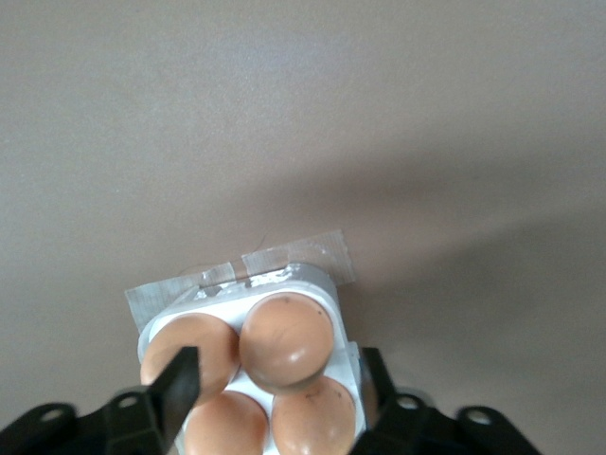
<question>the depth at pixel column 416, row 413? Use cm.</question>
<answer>10.6 cm</answer>
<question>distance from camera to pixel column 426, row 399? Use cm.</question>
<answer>21.0 cm</answer>
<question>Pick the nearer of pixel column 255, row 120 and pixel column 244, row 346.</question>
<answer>pixel column 244, row 346</answer>
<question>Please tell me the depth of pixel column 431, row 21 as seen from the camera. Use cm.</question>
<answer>16.9 cm</answer>
